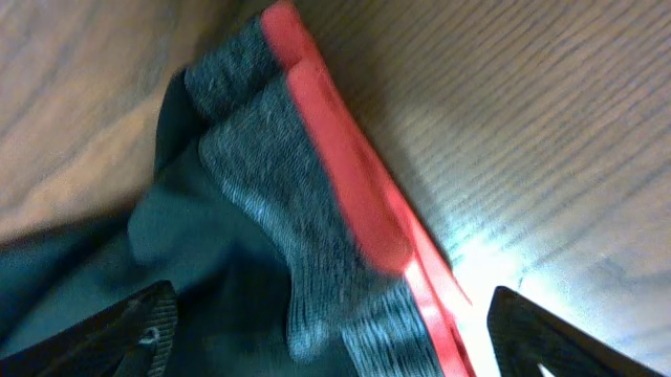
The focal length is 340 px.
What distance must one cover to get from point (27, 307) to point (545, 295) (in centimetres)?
28.6

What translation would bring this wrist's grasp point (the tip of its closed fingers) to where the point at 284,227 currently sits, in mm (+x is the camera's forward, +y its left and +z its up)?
(57, 21, 17)

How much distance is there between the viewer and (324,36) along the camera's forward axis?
14.3 centimetres

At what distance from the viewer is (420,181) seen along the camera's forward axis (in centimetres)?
15.8

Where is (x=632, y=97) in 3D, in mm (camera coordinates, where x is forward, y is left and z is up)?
(140, -125, 37)

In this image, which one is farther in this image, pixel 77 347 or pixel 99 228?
pixel 99 228

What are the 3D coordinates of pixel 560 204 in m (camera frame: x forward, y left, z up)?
(0.155, -0.105, -0.008)

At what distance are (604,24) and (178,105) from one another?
180 millimetres

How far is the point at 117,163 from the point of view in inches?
6.62

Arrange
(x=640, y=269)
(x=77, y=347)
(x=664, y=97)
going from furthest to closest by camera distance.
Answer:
(x=640, y=269), (x=664, y=97), (x=77, y=347)

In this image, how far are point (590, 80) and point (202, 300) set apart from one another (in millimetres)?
205

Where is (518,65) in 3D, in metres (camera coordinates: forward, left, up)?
(0.140, -0.077, 0.051)

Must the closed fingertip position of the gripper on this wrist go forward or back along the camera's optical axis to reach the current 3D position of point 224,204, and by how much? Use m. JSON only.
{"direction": "forward", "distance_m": 0.064}

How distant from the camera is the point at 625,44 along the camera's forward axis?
0.441ft

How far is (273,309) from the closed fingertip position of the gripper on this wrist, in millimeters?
81

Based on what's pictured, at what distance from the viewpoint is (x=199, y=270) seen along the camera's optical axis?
0.172 metres

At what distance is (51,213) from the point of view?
7.07 inches

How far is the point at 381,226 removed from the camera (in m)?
0.136

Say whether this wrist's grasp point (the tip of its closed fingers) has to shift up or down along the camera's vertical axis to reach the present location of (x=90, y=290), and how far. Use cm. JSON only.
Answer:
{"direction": "down", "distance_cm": 2.2}

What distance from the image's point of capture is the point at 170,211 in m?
0.163

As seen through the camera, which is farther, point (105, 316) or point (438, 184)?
point (438, 184)

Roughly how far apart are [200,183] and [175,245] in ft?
0.124

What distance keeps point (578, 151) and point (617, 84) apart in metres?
0.030

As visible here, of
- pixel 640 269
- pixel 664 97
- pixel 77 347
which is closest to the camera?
pixel 77 347

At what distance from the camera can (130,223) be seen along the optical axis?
0.171 m

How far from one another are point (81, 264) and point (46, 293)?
0.032m
